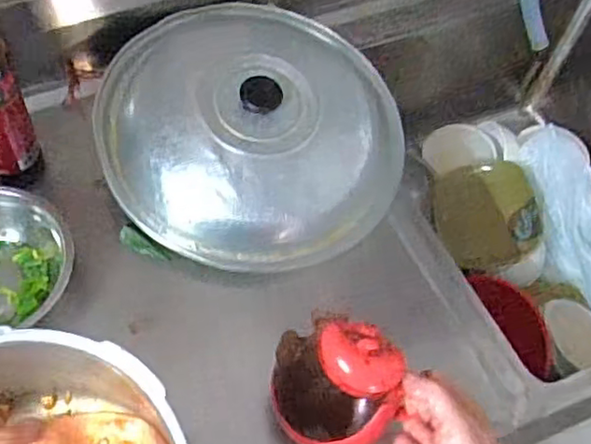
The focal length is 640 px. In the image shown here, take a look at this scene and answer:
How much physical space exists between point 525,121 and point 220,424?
0.835m

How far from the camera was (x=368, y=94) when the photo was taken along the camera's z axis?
0.753m

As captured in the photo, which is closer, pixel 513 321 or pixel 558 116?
pixel 513 321

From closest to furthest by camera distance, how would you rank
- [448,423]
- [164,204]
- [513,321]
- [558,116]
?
[448,423]
[164,204]
[513,321]
[558,116]

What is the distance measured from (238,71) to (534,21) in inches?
14.03

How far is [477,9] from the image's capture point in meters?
0.951

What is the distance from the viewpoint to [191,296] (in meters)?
0.673

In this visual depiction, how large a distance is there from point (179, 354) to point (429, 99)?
1.957 feet

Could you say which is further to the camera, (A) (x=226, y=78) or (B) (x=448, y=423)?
(A) (x=226, y=78)

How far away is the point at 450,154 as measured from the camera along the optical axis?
1098 millimetres

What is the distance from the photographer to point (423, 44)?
932 mm

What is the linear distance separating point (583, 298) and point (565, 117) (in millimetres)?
458

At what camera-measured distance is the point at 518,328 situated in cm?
81.6

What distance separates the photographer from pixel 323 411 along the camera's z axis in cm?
52.3

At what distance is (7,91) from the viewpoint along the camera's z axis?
0.584m

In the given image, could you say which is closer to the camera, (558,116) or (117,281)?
(117,281)

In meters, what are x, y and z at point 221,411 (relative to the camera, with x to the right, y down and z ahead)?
(-0.076, 0.195, 0.658)

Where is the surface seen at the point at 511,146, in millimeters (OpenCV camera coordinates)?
(341, -121, 1066)

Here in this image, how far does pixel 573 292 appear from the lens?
0.973 metres

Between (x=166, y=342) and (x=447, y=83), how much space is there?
0.638 meters

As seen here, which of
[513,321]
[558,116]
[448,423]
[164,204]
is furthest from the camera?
[558,116]

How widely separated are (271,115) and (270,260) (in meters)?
0.150

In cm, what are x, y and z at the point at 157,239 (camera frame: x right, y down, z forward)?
(-14.3, 1.8, 65.0)
